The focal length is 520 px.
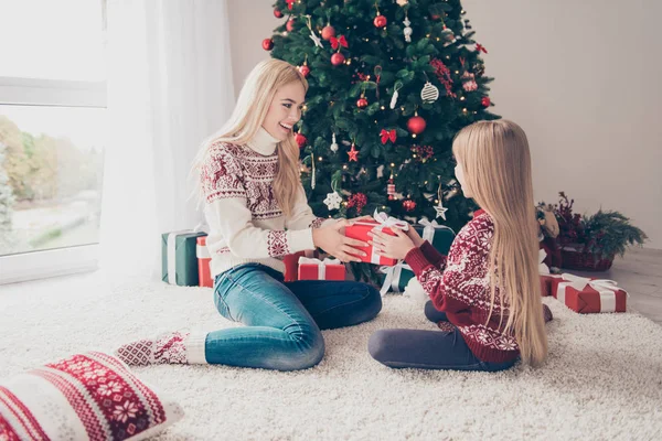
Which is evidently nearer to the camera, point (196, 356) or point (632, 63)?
point (196, 356)

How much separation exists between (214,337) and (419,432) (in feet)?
2.08

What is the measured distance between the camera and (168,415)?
1.13m

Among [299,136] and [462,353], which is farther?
[299,136]

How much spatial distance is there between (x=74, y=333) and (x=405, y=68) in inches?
63.3

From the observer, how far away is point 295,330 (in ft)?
4.79

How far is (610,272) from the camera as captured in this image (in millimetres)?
2797

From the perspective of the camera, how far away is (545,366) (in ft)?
4.99

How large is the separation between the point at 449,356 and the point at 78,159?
2.32m

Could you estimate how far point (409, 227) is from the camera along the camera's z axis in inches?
65.6

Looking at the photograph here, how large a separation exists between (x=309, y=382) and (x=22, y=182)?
2.10 m

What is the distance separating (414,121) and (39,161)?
196cm

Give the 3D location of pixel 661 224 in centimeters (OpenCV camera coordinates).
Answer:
(205, 2, 324)

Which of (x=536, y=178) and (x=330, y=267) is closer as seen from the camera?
(x=330, y=267)

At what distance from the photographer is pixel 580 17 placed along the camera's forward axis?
10.7 feet

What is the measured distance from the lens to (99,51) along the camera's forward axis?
2.73 m

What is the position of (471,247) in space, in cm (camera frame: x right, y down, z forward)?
(37, 7, 138)

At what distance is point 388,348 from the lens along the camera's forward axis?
4.75ft

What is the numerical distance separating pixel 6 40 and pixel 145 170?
891 millimetres

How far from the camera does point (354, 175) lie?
92.9 inches

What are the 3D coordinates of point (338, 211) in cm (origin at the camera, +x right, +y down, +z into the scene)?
(3, -4, 236)

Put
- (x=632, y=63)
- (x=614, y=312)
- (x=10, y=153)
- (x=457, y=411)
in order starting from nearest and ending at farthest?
(x=457, y=411) → (x=614, y=312) → (x=10, y=153) → (x=632, y=63)

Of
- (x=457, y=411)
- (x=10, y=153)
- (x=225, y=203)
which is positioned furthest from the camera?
(x=10, y=153)
